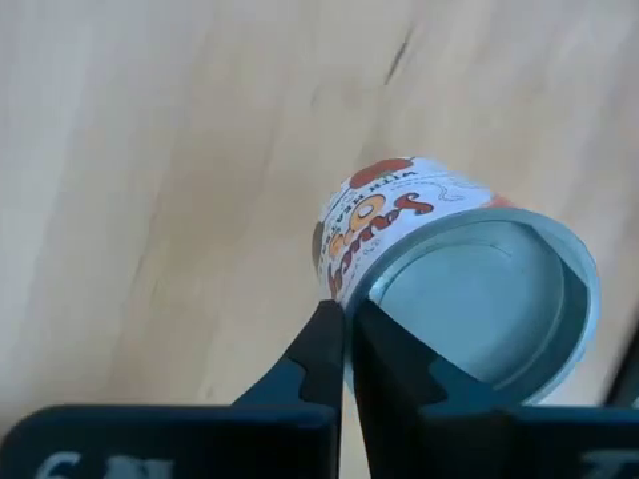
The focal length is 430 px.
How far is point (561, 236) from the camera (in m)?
0.103
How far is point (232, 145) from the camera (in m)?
0.229
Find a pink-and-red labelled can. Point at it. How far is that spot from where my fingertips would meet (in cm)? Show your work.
Where the fingertips would meet: pixel (341, 319), depth ≈ 11.0 cm
Pink-and-red labelled can: pixel (474, 268), depth ≈ 11.8 cm
Ahead = object depth - fingertip depth = 11.8 - 11.0 = 0.8 cm
Right of the fingertips ≈ 3.7 cm
Down from the fingertips ≈ -1.2 cm
Total distance = √(ahead² + right² + down²) = √(0.8² + 3.7² + (-1.2)²) = 4.0 cm
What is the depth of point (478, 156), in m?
0.262
